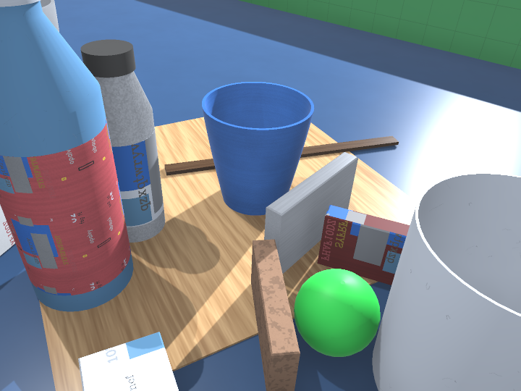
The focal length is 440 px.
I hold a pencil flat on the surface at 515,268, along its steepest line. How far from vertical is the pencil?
1 deg

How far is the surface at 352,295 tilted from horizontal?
22 deg

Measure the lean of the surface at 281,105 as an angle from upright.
9 deg

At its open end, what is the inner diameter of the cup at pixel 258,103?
8 centimeters

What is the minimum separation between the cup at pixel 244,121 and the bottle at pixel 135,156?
4 centimeters

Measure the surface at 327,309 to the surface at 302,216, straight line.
8 centimeters

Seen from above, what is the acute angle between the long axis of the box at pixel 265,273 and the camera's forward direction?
9 deg

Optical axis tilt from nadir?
54 deg

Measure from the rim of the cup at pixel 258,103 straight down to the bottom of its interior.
8 centimeters

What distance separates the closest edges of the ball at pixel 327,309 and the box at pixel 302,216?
3 centimeters

